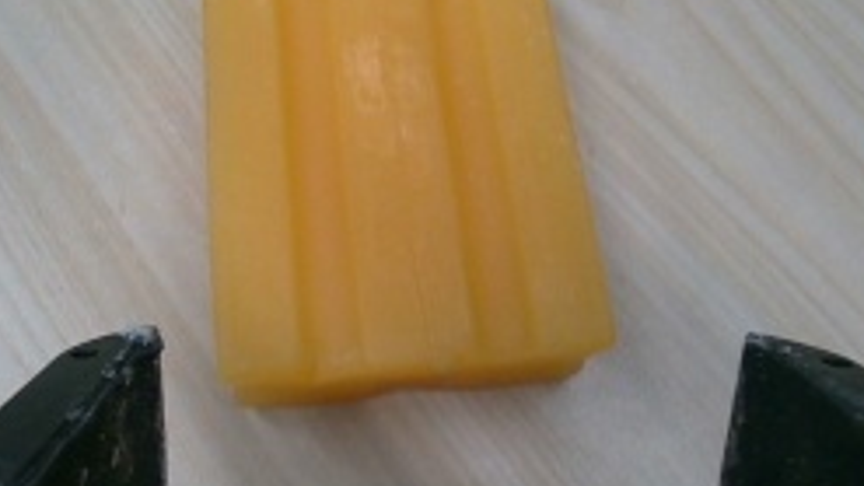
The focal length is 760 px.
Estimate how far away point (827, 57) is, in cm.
19.1
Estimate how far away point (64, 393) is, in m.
0.078
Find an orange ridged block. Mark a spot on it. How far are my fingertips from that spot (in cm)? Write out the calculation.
Where the fingertips would meet: at (429, 358), depth ≈ 11.2 cm
Orange ridged block: at (411, 260), depth ≈ 14.0 cm
Forward = object depth − fingertip depth = 14.0 − 11.2 = 2.8 cm
Right of the fingertips ≈ -0.1 cm
Down from the fingertips ≈ -1.6 cm
Distance = √(forward² + right² + down²) = √(2.8² + (-0.1)² + (-1.6)²) = 3.2 cm
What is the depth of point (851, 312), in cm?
17.2
